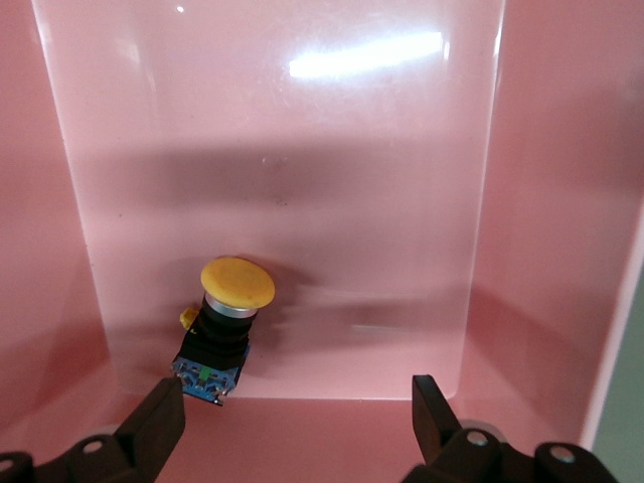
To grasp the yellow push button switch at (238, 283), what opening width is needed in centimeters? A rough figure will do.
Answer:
4 cm
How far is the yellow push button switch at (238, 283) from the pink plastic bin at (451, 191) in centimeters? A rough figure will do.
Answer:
12 cm
